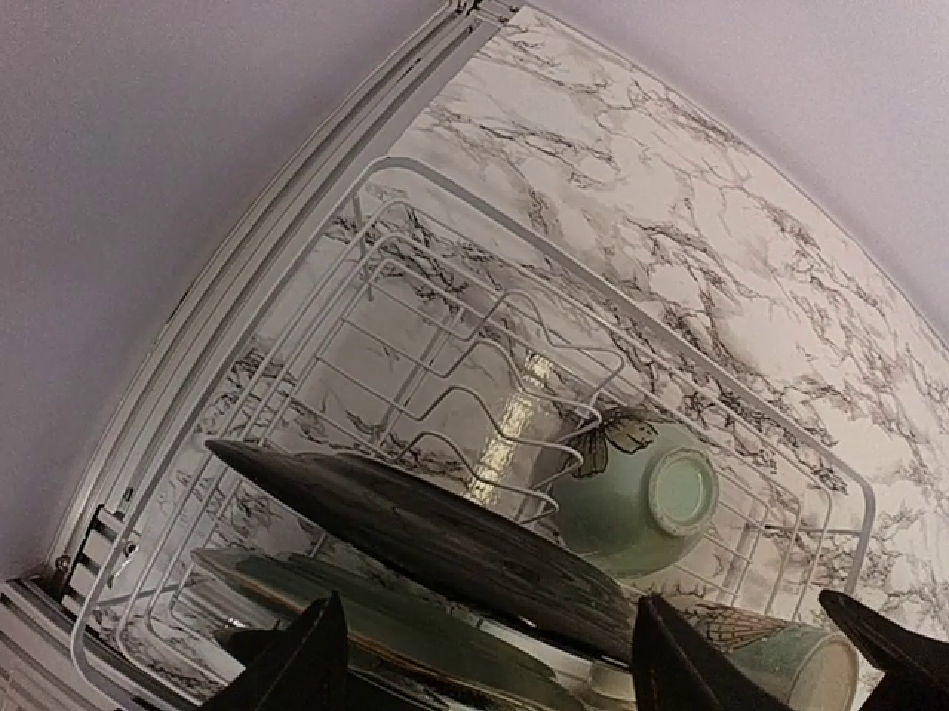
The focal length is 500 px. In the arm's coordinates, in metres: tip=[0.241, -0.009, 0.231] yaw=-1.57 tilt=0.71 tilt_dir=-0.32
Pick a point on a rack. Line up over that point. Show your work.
Rack: at (433, 339)
Where the gripper would land: (398, 530)
Gap right in the picture ≈ 0.023 m
Gap up in the picture ≈ 0.129 m
Picture right, in the arm's axes = (cos(yaw), sin(yaw)) = (cos(-1.57), sin(-1.57)) = (0.001, -1.000)
Picture up, in the arm's axes = (-sin(yaw), cos(yaw)) = (1.000, 0.001)
Move = gap right × picture right + gap up × picture up = 0.023 × (0.001, -1.000) + 0.129 × (1.000, 0.001) = (0.129, -0.023) m
Goal = tip + move = (0.241, -0.009) + (0.129, -0.023) = (0.370, -0.032) m
Length of the move = √(0.129² + (-0.023)²) = 0.131 m
Lined up before moving (within 0.02 m)? 0.131 ≥ 0.02, so no
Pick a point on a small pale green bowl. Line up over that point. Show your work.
Small pale green bowl: at (641, 499)
Where the gripper would land: (398, 530)
Gap right in the picture ≈ 0.130 m
Gap up in the picture ≈ 0.018 m
Picture right, in the arm's axes = (cos(yaw), sin(yaw)) = (cos(-1.57), sin(-1.57)) = (0.001, -1.000)
Picture up, in the arm's axes = (-sin(yaw), cos(yaw)) = (1.000, 0.001)
Move = gap right × picture right + gap up × picture up = 0.130 × (0.001, -1.000) + 0.018 × (1.000, 0.001) = (0.018, -0.130) m
Goal = tip + move = (0.241, -0.009) + (0.018, -0.130) = (0.259, -0.139) m
Length of the move = √(0.018² + (-0.130)²) = 0.131 m
Lined up before moving (within 0.02 m)? 0.131 ≥ 0.02, so no
